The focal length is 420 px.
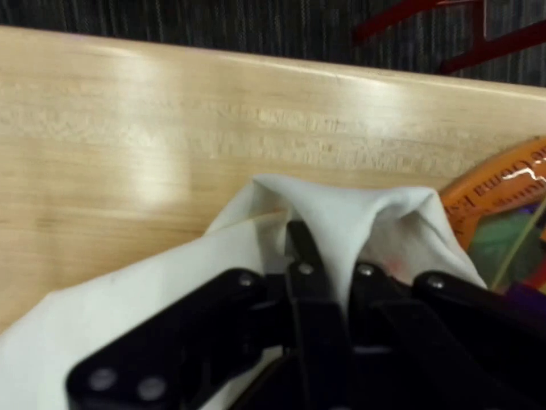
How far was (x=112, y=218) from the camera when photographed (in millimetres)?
217

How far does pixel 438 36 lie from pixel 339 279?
1.257 metres

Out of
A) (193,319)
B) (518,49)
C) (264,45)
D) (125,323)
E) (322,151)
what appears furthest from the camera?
(264,45)

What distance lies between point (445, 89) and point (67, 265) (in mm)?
225

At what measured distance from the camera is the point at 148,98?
207 millimetres

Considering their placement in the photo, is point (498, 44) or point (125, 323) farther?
point (498, 44)

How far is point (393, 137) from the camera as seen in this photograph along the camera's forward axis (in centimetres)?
23.3

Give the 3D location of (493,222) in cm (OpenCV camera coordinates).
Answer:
(11.7, 1.0, 23.3)

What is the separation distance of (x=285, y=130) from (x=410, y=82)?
0.234 ft

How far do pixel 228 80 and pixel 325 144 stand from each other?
62 millimetres

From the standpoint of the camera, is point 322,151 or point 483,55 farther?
point 483,55

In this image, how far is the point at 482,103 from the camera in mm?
237

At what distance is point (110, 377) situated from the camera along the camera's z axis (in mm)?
80

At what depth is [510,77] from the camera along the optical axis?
49.66 inches

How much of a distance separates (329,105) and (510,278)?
12.7 cm

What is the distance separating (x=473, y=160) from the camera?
242 millimetres

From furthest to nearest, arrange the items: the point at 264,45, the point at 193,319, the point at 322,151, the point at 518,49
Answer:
the point at 264,45, the point at 518,49, the point at 322,151, the point at 193,319

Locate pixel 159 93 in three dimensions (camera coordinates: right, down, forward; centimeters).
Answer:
(-5.8, -5.7, 20.8)

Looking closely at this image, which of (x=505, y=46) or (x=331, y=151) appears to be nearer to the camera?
(x=331, y=151)

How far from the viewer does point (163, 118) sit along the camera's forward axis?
21.1 centimetres

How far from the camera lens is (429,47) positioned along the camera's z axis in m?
1.207

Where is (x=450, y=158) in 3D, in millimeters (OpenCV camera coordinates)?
(97, -26, 240)

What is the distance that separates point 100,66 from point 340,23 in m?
1.074
